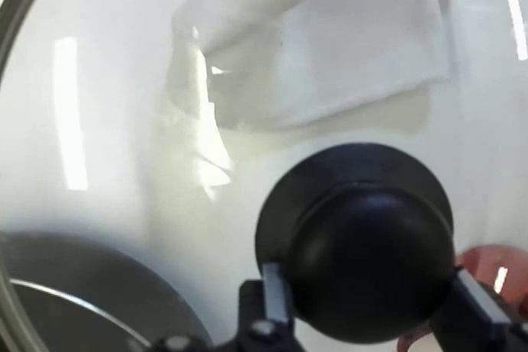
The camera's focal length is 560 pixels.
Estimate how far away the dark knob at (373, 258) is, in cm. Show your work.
True size ≈ 5.4 cm
Endpoints: (302, 161), (422, 323)
Apparent size = √((422 − 302)² + (323 − 161)²) = 202 px
Depth = focal length × true size ÷ apparent size = 560 × 5.4 ÷ 202 = 15.0 cm
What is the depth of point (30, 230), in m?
0.369
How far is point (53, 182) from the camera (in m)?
0.359
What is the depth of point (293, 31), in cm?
32.2
